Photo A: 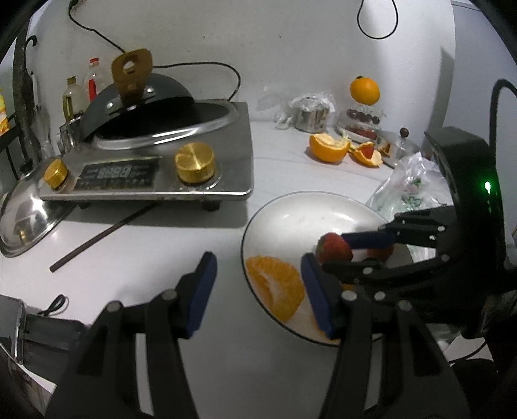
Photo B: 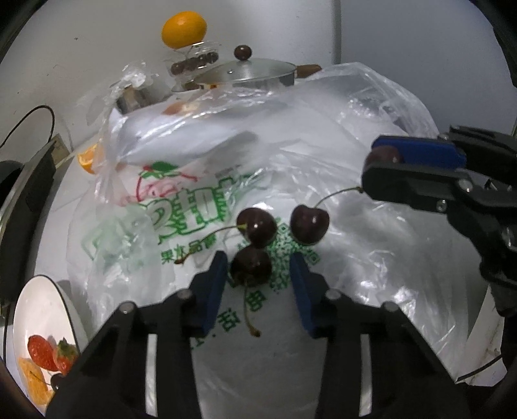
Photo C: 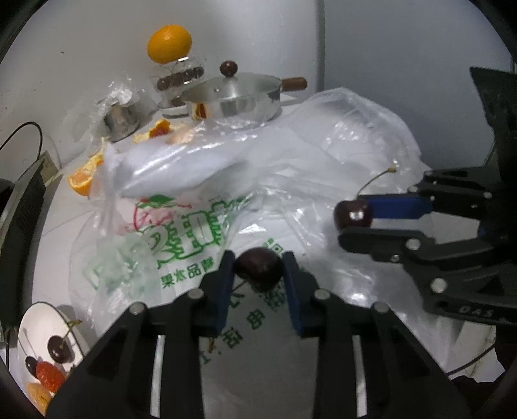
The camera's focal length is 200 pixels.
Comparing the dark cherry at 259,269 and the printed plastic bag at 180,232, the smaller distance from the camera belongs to the dark cherry.
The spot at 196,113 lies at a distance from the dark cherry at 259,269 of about twenty-six centimetres.
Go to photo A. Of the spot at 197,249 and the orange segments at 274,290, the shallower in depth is the orange segments at 274,290.
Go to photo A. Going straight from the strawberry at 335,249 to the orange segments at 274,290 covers seven centimetres.
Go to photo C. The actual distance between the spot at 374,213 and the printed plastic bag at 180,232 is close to sixteen centimetres.
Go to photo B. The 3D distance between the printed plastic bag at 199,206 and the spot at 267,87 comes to twenty centimetres.
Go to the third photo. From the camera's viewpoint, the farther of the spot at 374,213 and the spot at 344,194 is the spot at 344,194.
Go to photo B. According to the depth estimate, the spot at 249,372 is nine centimetres from the camera.
